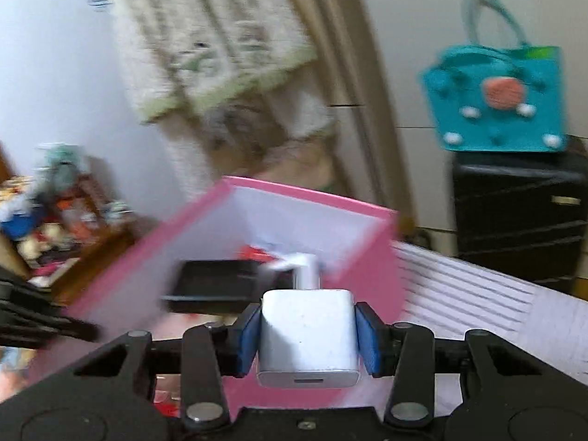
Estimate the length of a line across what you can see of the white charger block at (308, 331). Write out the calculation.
True size: about 3.8 cm
Edges: (308, 288), (308, 388)
Apparent size = 388 - 288 = 100 px
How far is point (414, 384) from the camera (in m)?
0.07
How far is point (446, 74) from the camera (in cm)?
61.6
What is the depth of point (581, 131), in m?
0.63
